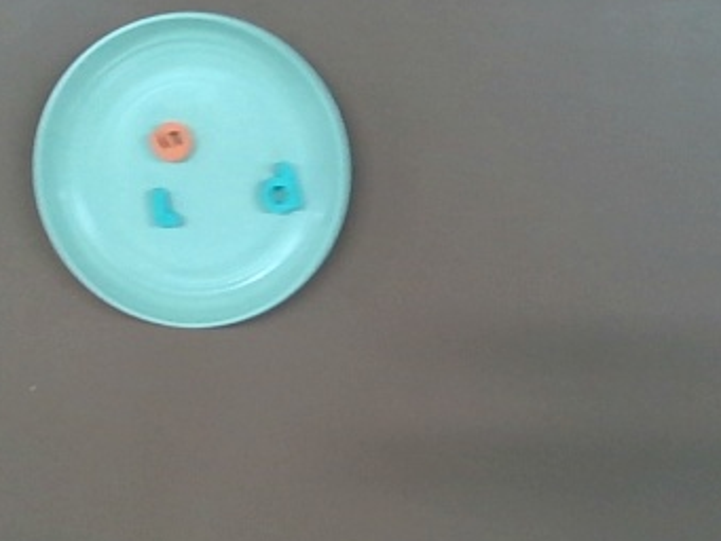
Along the camera's viewing axis, pixel (43, 351) is 551 mm out.
Pixel (335, 368) lies at roughly 576 mm from the camera.
As the crow flies, pixel (267, 484) to pixel (521, 284) is 230 mm.
A straight line from pixel (335, 368) to pixel (43, 351) would be 206 mm long.
The distance from the camera to pixel (612, 129) is 563 mm.
